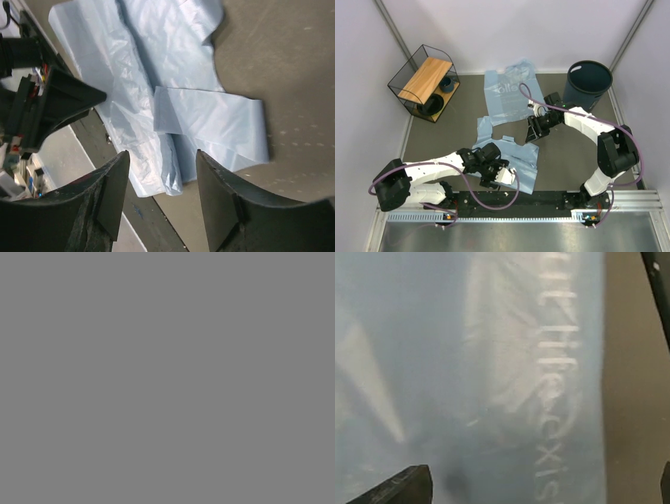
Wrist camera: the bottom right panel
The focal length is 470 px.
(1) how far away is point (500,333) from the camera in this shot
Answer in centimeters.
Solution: 16.5 cm.
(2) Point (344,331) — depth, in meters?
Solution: 0.174 m.
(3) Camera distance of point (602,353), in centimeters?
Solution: 16.1 cm.
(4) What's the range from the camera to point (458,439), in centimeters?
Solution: 17.6 cm.
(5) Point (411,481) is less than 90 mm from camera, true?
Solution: No.
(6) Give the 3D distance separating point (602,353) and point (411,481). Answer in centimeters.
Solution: 7.7 cm.
